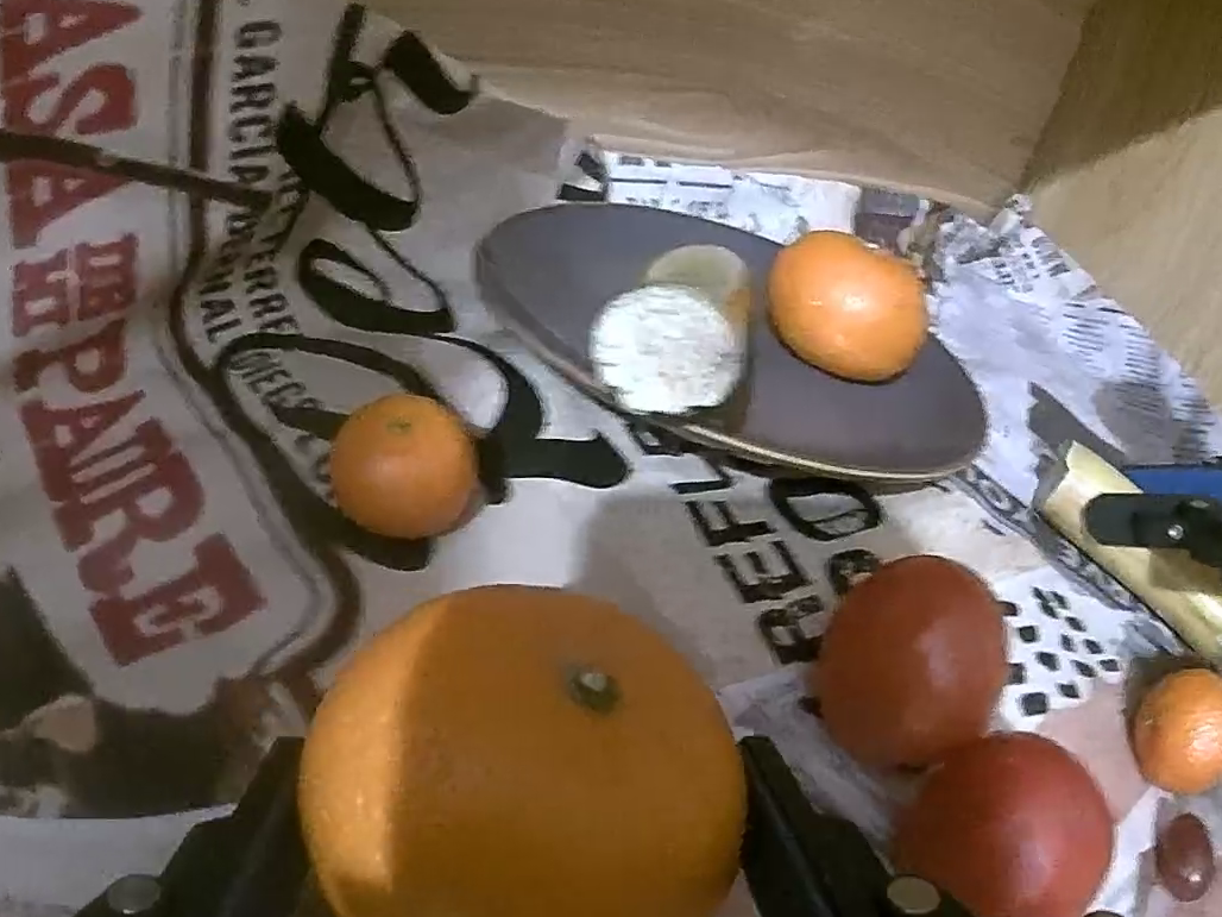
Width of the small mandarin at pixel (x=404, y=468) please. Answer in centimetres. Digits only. 3.7
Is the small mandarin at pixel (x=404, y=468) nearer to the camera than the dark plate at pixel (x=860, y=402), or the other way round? small mandarin
